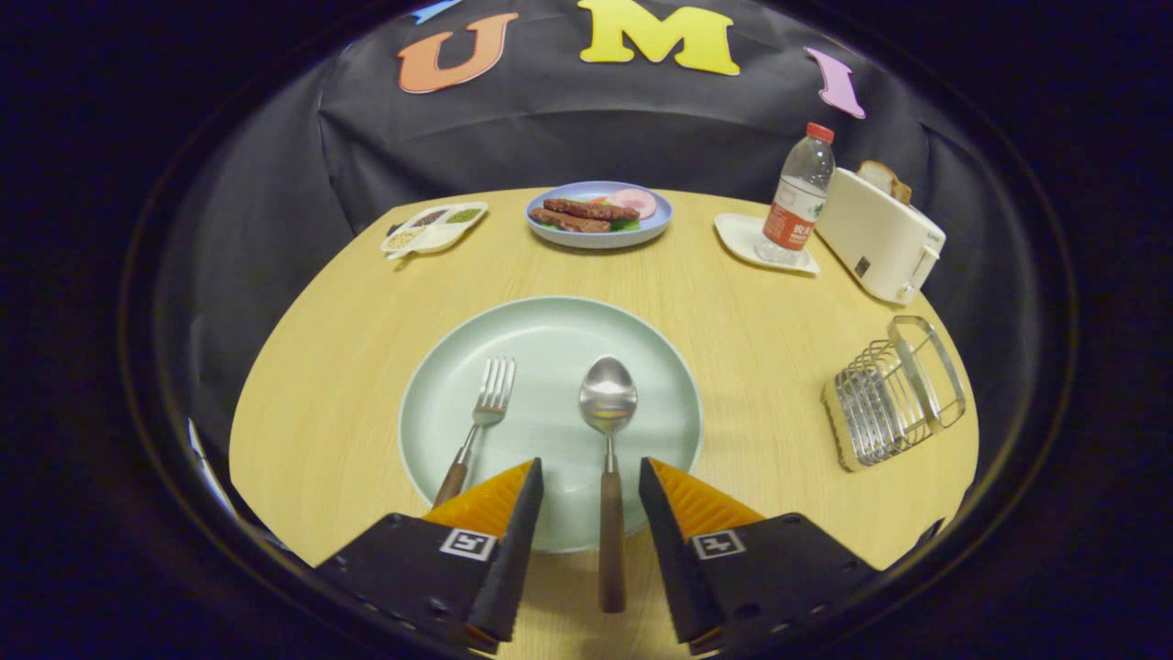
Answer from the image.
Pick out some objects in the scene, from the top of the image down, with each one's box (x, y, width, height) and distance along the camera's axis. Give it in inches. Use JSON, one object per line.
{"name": "plastic bottle", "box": [755, 123, 80, 142], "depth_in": 8.0}
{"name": "blue plate", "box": [525, 181, 148, 68], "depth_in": 12.7}
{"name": "grilled sausage", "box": [543, 198, 97, 24], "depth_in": 13.6}
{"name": "white divided sauce dish", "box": [380, 202, 108, 58], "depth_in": 14.5}
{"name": "grilled sausage", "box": [530, 208, 80, 25], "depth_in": 13.3}
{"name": "light green plate", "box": [399, 297, 303, 255], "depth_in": 9.3}
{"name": "metal spoon", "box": [579, 355, 59, 258], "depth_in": 7.6}
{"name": "metal fork", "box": [433, 357, 82, 151], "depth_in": 7.7}

